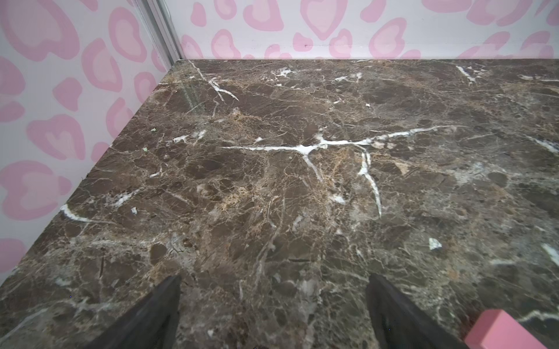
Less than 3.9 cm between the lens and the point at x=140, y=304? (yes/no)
no
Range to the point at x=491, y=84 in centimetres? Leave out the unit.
27
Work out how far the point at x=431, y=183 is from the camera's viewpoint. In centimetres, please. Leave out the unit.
19
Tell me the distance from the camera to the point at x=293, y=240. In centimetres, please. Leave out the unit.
17
